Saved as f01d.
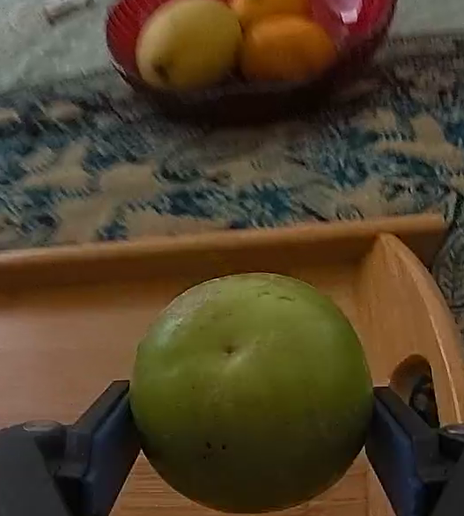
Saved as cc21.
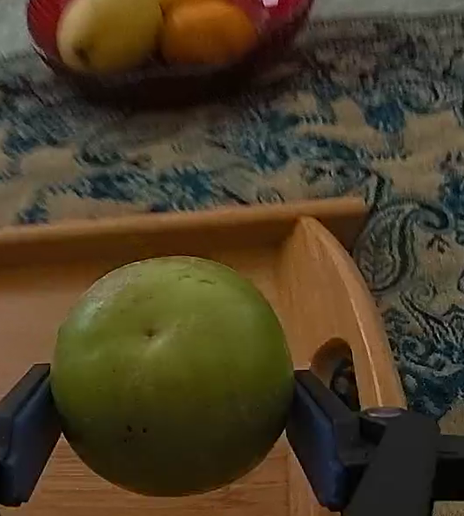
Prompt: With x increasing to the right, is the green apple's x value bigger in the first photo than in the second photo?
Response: Yes

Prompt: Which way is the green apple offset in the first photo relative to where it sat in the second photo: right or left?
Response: Right

